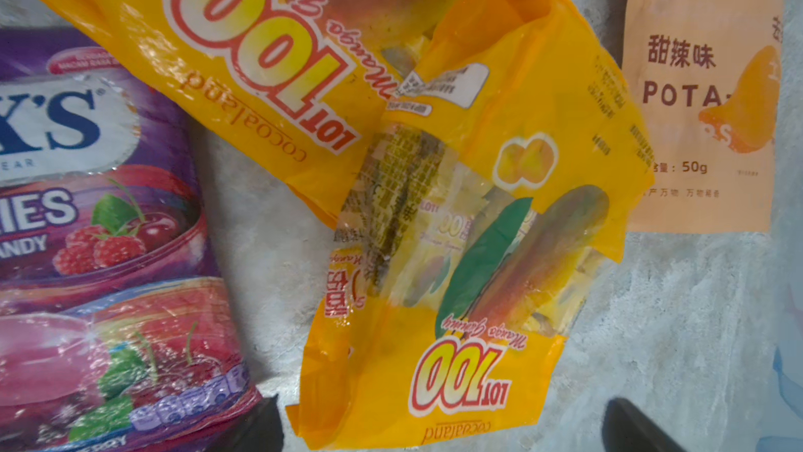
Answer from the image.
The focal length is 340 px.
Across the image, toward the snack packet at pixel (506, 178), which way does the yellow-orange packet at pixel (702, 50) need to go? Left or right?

left

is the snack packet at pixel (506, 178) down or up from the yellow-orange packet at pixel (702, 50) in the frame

down

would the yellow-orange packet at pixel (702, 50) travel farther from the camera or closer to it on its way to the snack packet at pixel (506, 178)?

closer

